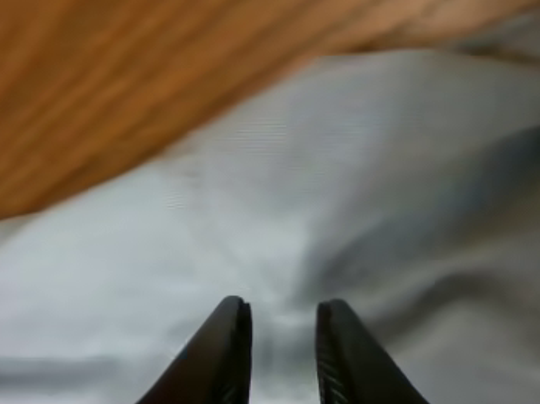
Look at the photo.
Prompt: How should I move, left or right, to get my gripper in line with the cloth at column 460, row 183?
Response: Right.

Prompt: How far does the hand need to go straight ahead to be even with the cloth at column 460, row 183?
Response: Around 3.7 cm.

